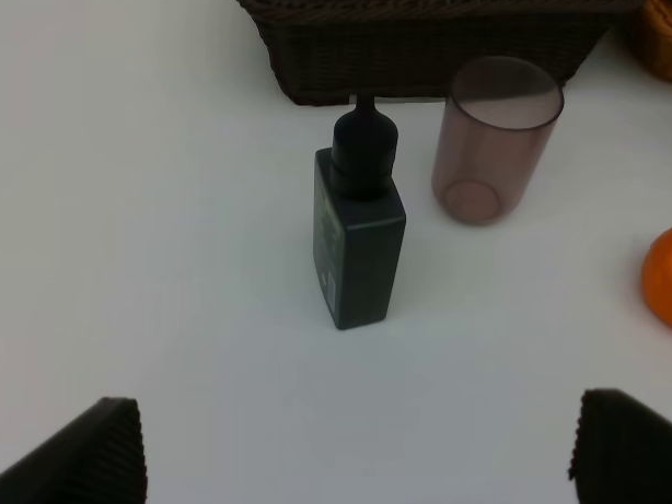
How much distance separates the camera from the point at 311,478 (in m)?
0.357

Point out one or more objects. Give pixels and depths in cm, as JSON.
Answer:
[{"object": "pump bottle", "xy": [357, 233], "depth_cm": 33.5}, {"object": "orange", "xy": [668, 276], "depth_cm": 40.0}, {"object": "cup", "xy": [494, 139], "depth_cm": 38.9}]

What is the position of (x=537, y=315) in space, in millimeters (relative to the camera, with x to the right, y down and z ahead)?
(129, 41, 425)

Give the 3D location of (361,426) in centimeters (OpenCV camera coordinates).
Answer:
(1.5, 9.9, 37.5)

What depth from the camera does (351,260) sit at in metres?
0.352

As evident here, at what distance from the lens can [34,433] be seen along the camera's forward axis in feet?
1.197

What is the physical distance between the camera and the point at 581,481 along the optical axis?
0.120 metres

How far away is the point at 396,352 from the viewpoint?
404 mm

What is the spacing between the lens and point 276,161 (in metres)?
0.495

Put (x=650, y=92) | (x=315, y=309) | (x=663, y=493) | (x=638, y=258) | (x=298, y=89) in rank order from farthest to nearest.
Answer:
(x=650, y=92) → (x=298, y=89) → (x=638, y=258) → (x=315, y=309) → (x=663, y=493)

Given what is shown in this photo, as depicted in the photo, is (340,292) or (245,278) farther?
(245,278)

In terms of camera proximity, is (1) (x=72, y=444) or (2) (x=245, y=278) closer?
(1) (x=72, y=444)

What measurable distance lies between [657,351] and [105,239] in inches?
14.18

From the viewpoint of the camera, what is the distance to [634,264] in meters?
0.453

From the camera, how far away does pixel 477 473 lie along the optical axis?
36.2cm

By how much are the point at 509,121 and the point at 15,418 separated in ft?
1.097

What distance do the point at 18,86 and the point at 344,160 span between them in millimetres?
336

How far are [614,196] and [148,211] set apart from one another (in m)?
0.336
